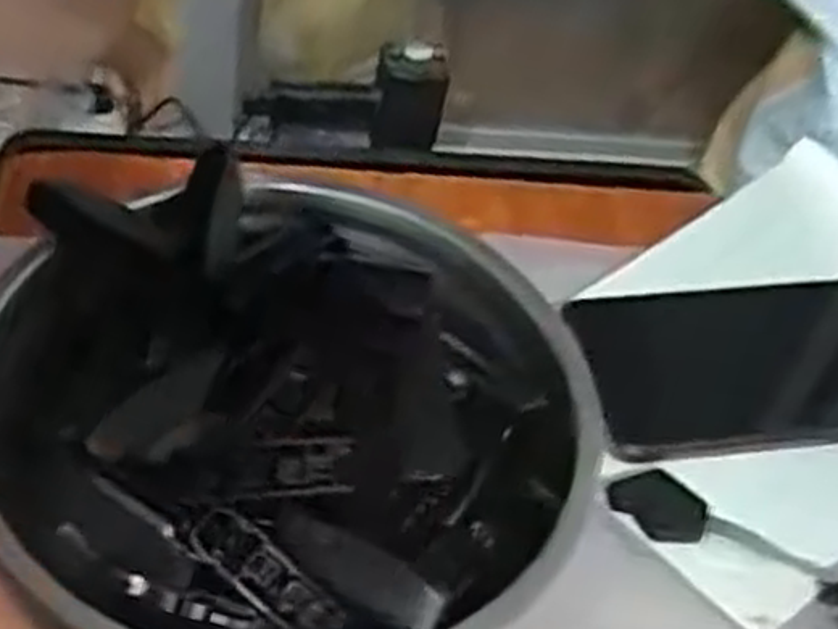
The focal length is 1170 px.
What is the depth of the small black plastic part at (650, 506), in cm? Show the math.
Edges: (615, 477), (698, 543)
Physical span ≈ 3.8 cm
Apparent span = √((698 - 615)² + (543 - 477)²) = 106 px
Distance = focal length · physical span / apparent span = 1170 · 3.8 / 106 = 41.9 cm
